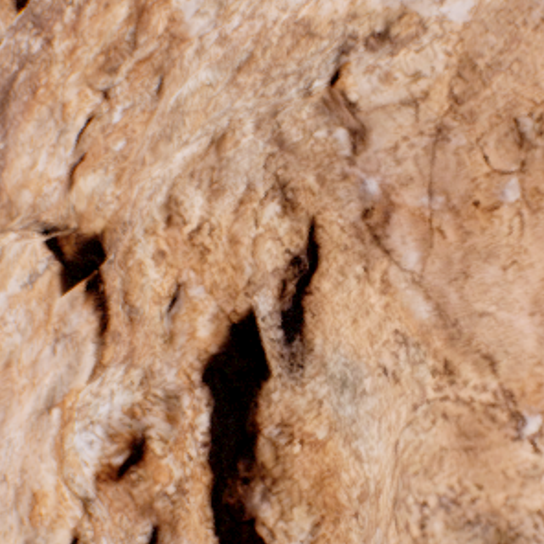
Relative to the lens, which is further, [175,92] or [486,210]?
[175,92]

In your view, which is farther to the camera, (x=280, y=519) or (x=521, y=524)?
(x=280, y=519)

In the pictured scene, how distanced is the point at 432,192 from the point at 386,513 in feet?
25.4

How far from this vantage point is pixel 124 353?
18.7 m

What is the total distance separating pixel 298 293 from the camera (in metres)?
15.2

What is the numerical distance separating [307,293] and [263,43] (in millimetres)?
10763

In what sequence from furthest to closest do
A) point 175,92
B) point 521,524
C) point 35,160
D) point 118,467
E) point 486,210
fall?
point 35,160, point 175,92, point 118,467, point 486,210, point 521,524

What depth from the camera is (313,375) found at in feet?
49.8

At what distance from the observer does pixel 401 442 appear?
11.6 meters

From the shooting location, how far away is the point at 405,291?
13002 mm

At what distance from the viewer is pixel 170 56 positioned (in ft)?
87.0

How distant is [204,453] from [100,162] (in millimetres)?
15124

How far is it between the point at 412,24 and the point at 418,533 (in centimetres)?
1377

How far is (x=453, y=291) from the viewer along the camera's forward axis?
12464 mm

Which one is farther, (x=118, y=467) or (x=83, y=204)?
(x=83, y=204)

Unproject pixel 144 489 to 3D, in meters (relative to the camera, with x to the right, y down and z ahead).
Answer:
(-3.27, 5.89, 16.40)

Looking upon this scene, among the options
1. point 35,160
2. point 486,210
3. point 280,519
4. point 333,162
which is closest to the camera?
point 486,210

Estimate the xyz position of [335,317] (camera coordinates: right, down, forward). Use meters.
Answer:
(1.65, 1.14, 14.54)

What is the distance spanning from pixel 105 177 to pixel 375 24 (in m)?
12.4

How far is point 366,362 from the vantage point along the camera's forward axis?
44.2 feet

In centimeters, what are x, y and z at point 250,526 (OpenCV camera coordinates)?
(-45, 644, 1480)

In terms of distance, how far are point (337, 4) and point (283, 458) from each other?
14061 mm

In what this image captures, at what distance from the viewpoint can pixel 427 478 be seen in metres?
10.6
